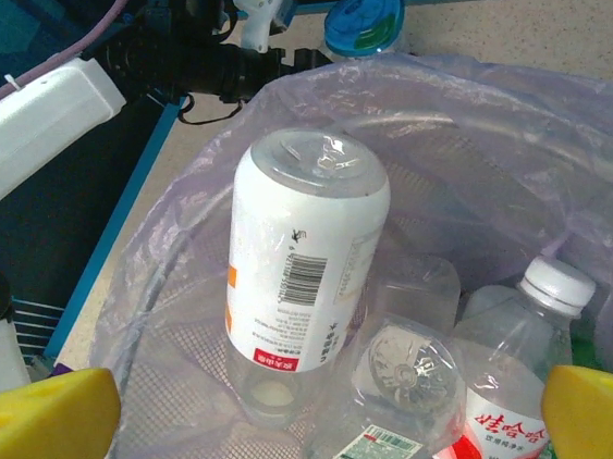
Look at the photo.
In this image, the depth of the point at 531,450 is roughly 214 mm.
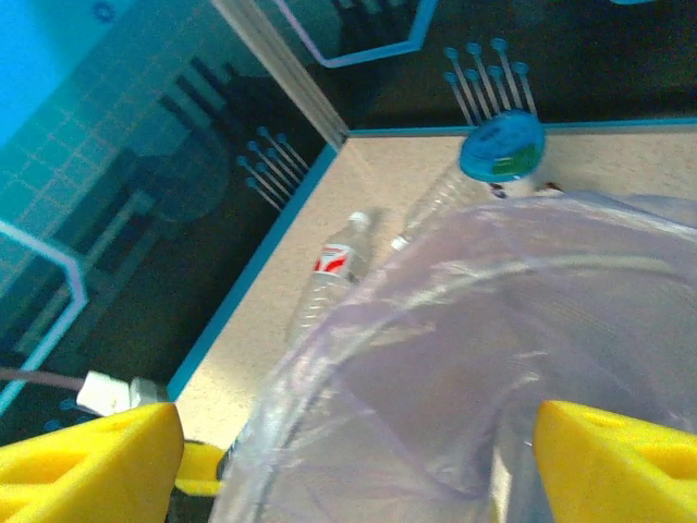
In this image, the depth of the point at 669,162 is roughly 468 mm.
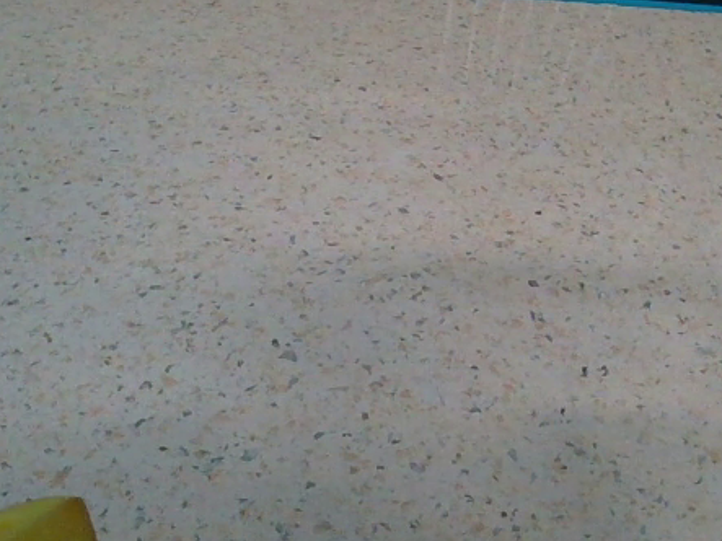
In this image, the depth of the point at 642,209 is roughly 256 mm.
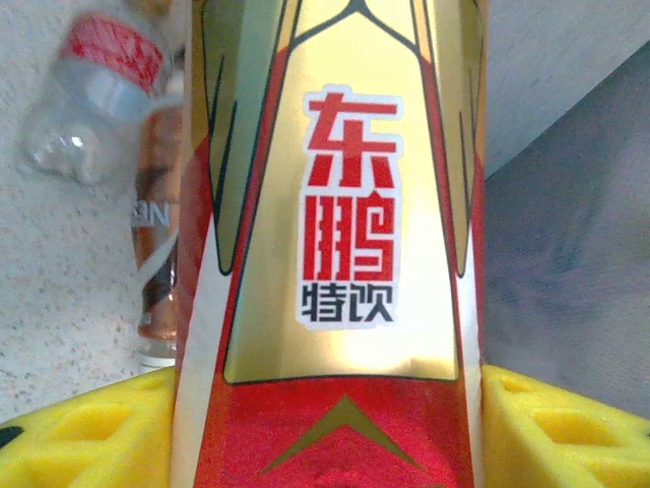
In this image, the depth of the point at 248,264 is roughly 66 mm.
